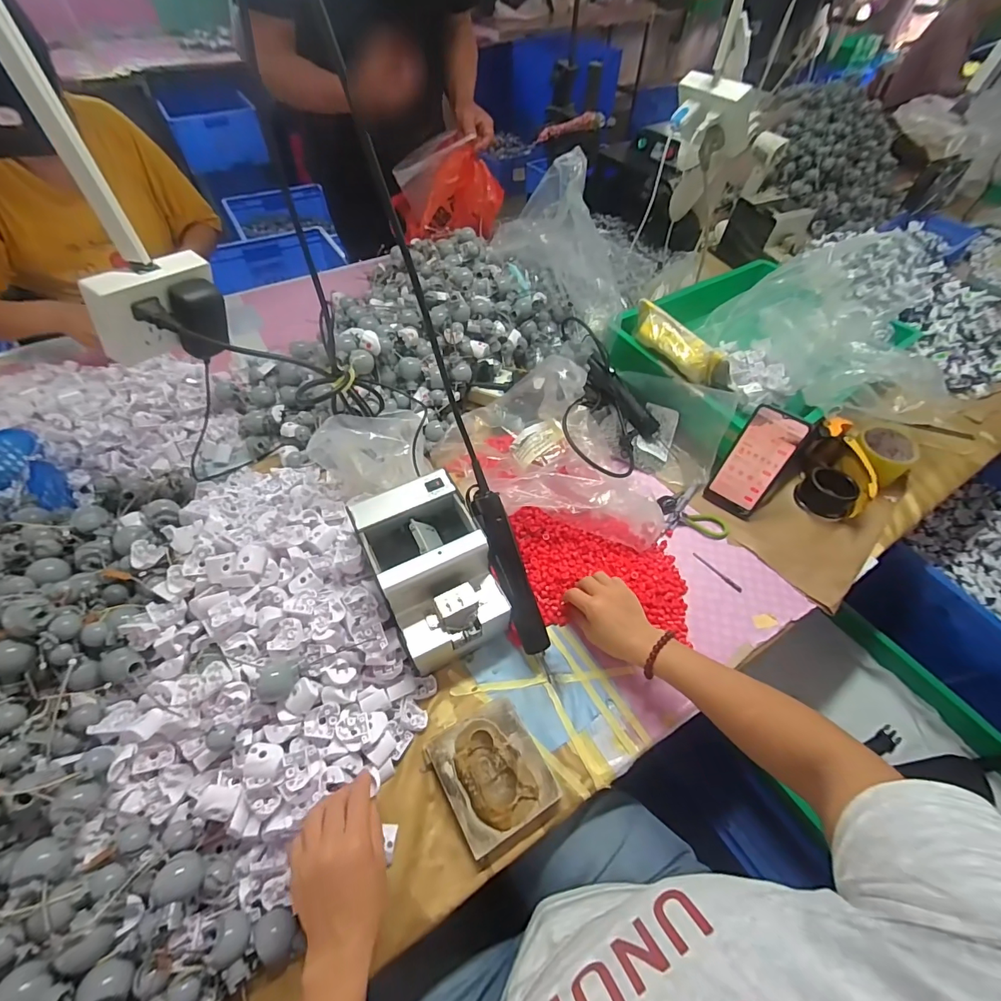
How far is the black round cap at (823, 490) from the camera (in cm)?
69.9
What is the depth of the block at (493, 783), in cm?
48.3
